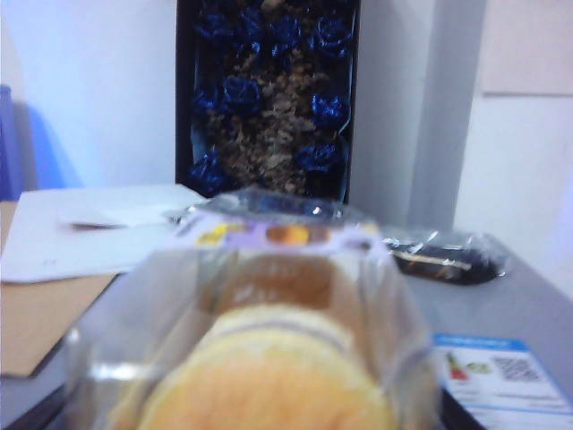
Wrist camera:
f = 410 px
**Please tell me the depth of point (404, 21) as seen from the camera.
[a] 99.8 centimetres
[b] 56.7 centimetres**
[b] 56.7 centimetres

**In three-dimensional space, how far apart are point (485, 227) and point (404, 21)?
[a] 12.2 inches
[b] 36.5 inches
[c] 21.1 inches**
[a] 12.2 inches

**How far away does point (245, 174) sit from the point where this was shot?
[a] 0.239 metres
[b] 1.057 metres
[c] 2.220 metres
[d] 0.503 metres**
[d] 0.503 metres

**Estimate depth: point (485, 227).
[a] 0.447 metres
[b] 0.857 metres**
[a] 0.447 metres

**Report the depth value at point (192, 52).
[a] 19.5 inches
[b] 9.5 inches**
[a] 19.5 inches

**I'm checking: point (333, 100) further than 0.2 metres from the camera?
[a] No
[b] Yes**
[b] Yes

